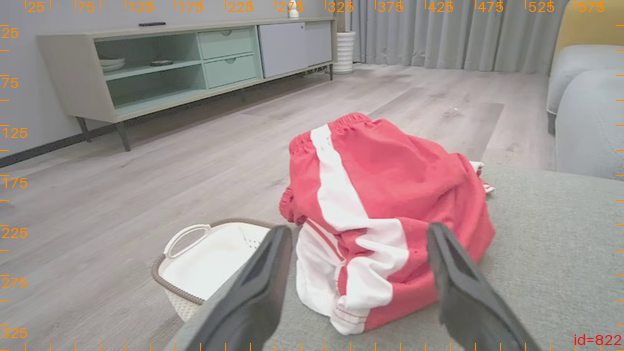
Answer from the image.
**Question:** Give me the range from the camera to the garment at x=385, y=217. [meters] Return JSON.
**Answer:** {"result_m": 0.26}

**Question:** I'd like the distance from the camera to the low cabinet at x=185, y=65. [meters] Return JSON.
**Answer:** {"result_m": 2.09}

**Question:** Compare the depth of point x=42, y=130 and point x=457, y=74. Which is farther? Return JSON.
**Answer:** {"result": "point x=457, y=74"}

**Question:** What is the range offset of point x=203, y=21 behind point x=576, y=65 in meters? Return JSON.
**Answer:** {"result_m": 0.87}

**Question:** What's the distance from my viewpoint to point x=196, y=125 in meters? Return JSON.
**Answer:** {"result_m": 2.12}

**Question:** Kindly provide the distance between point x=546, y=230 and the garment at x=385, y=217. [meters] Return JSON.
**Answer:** {"result_m": 0.18}

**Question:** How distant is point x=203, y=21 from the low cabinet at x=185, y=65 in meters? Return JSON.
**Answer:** {"result_m": 0.52}

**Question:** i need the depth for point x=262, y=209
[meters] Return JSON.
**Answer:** {"result_m": 1.19}

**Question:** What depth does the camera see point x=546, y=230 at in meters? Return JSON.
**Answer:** {"result_m": 0.31}

